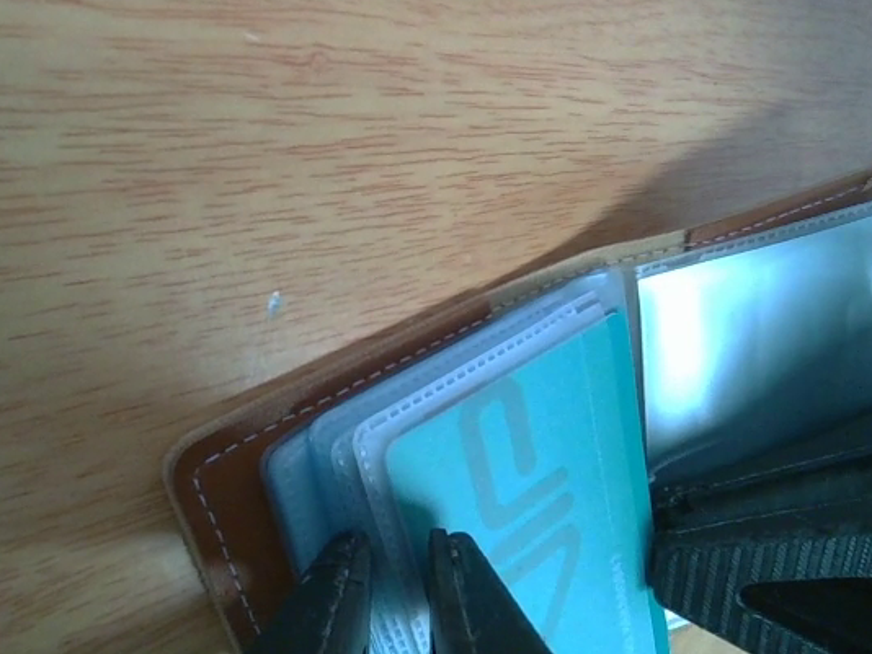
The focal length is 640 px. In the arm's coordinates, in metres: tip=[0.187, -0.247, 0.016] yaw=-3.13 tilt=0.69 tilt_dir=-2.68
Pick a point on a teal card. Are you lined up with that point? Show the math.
Teal card: at (533, 468)
Spot straight below the gripper: (399, 568)
Offset right in the picture ≈ 0.026 m
Offset up in the picture ≈ 0.011 m
Picture right, in the arm's axes = (cos(yaw), sin(yaw)) = (cos(-3.13), sin(-3.13)) = (-1.000, -0.012)
Picture up, in the arm's axes = (-sin(yaw), cos(yaw)) = (0.012, -1.000)
Move = offset right × picture right + offset up × picture up = 0.026 × (-1.000, -0.012) + 0.011 × (0.012, -1.000) = (-0.026, -0.011) m
Goal = tip + move = (0.187, -0.247) + (-0.026, -0.011) = (0.161, -0.258) m
Length of the move = √((-0.026)² + (-0.011)²) = 0.028 m
Lined up (within 0.02 m)? 0.028 ≥ 0.02, so no
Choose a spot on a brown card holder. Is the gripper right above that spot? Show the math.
Brown card holder: at (213, 478)
Spot straight below the gripper: (399, 568)
Offset right in the picture ≈ -0.024 m
Offset up in the picture ≈ 0.016 m
Picture right, in the arm's axes = (cos(yaw), sin(yaw)) = (cos(-3.13), sin(-3.13)) = (-1.000, -0.012)
Picture up, in the arm's axes = (-sin(yaw), cos(yaw)) = (0.012, -1.000)
Move = offset right × picture right + offset up × picture up = -0.024 × (-1.000, -0.012) + 0.016 × (0.012, -1.000) = (0.024, -0.016) m
Goal = tip + move = (0.187, -0.247) + (0.024, -0.016) = (0.211, -0.263) m
Length of the move = √(0.024² + (-0.016)²) = 0.029 m
Lined up (within 0.02 m)? 0.029 ≥ 0.02, so no
